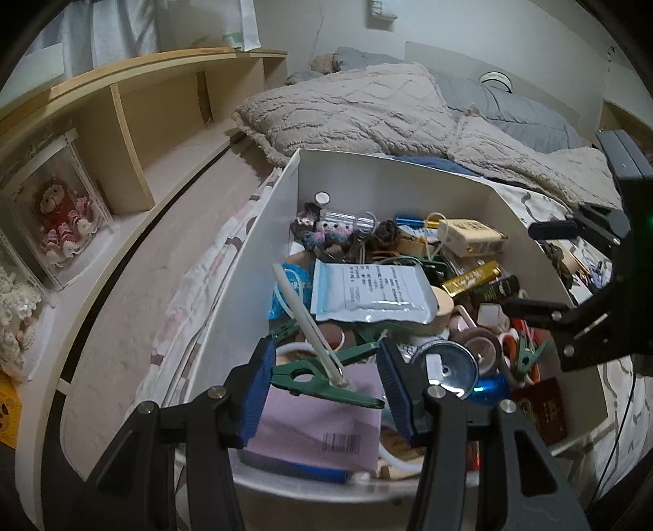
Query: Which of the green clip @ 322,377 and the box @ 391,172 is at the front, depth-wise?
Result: the green clip
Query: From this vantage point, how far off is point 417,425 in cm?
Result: 6.5 cm
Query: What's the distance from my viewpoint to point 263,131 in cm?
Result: 48.0 cm
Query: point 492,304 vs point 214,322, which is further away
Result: point 492,304
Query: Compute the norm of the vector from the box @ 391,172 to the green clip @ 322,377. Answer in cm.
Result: 25.7 cm
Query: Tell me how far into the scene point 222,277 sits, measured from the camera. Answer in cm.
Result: 25.6 cm
